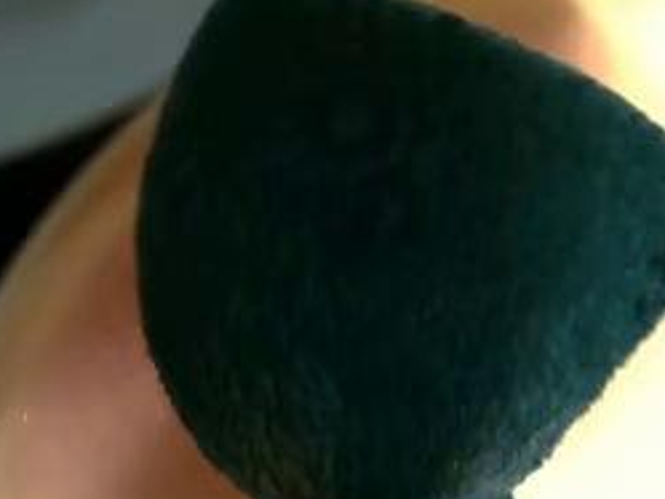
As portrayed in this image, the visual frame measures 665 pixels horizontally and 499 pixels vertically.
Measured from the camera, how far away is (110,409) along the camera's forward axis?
0.392 ft

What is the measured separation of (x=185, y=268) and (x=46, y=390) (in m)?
0.037

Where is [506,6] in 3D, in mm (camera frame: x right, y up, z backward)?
(25, 35, -124)

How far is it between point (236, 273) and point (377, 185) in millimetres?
17

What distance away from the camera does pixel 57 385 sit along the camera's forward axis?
0.117m

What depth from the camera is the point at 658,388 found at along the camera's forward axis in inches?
5.67

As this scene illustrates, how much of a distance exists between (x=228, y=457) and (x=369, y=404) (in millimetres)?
18

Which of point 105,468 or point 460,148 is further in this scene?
point 105,468

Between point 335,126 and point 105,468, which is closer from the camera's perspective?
point 335,126

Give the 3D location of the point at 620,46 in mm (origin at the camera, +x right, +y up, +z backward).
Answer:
(45, 32, -134)

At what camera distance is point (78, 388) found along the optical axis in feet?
0.386

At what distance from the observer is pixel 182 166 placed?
0.300 ft

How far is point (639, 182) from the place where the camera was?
8.7 centimetres

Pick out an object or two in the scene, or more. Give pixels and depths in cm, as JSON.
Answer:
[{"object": "teal sponge", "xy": [396, 273], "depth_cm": 8.4}]

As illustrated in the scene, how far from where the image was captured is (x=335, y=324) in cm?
8.6

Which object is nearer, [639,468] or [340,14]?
[340,14]

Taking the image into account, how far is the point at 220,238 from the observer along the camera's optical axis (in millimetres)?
90

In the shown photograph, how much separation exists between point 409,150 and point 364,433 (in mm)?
28
